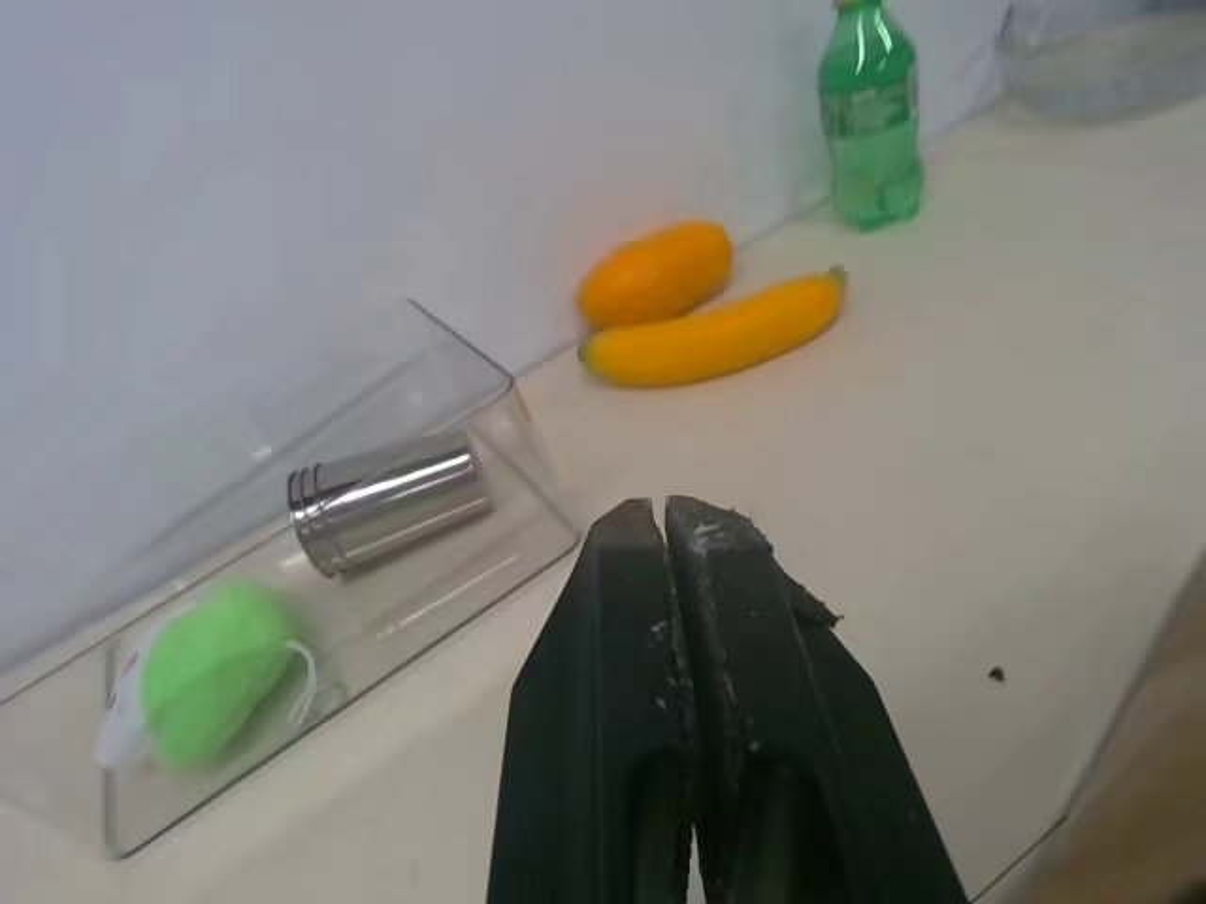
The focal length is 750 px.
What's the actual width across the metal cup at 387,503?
For the metal cup at 387,503, the width is 2.0 inches.
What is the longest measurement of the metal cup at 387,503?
Taking its longest dimension, the metal cup at 387,503 measures about 3.8 inches.
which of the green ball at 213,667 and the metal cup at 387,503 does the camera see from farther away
Between the metal cup at 387,503 and the green ball at 213,667, the one that lies farther from the camera is the metal cup.
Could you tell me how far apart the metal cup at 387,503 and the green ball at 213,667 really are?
A string stretched from the metal cup at 387,503 to the green ball at 213,667 would measure 4.1 inches.
